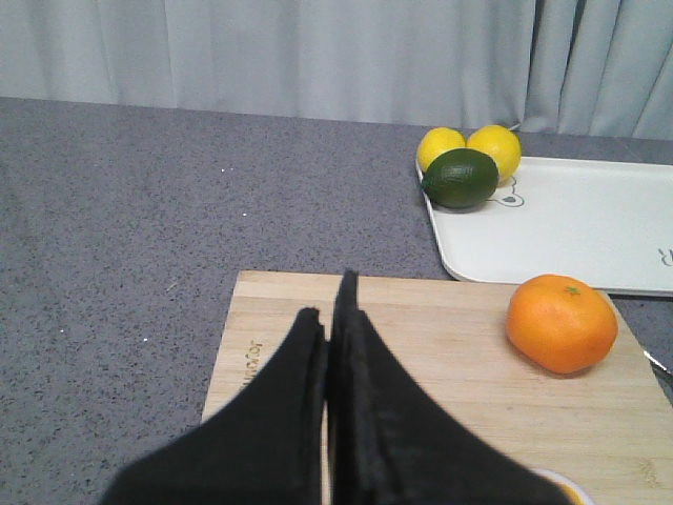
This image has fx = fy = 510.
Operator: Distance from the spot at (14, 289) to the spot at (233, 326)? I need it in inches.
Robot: The distance is about 7.9 in.
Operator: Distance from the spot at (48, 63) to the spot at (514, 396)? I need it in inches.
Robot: The distance is about 29.1 in.
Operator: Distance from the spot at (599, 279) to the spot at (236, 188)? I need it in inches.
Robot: The distance is about 15.6 in.
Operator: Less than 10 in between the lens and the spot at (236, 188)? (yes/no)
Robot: no
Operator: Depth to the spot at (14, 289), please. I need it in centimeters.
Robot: Roughly 44.1 cm from the viewpoint.
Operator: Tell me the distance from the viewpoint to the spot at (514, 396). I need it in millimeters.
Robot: 365 mm from the camera.
